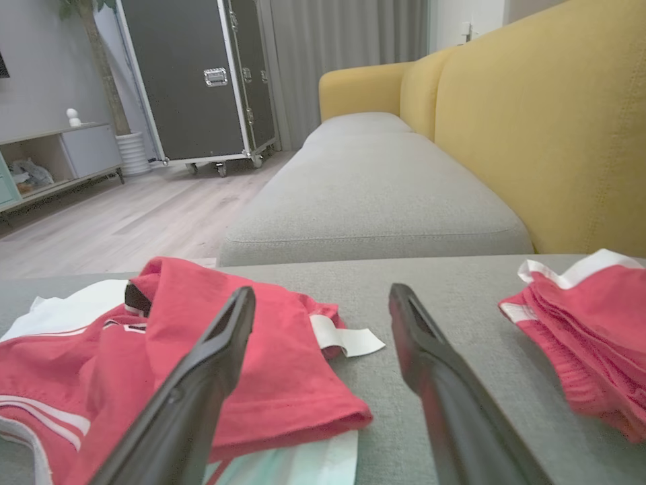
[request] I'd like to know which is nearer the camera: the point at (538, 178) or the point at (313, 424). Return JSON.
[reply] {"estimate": "point at (313, 424)"}
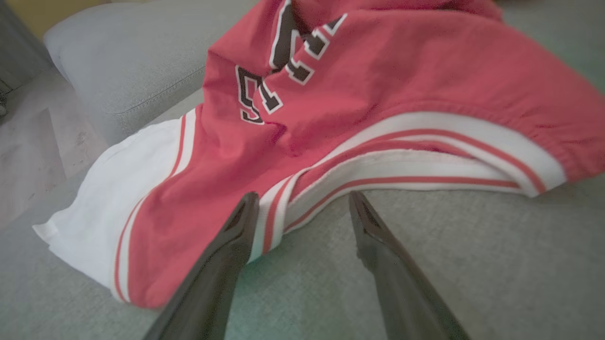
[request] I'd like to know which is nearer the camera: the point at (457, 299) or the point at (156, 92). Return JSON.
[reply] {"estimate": "point at (457, 299)"}
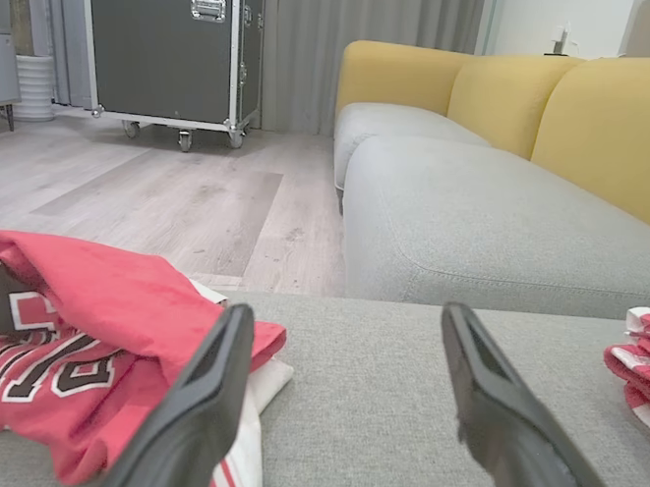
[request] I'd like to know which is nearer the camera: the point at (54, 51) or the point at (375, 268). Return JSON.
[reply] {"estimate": "point at (375, 268)"}
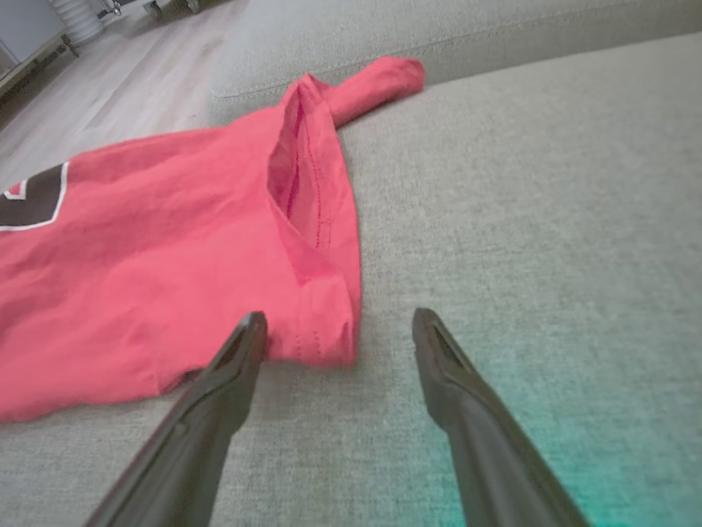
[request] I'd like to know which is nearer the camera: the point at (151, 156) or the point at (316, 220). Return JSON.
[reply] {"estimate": "point at (316, 220)"}
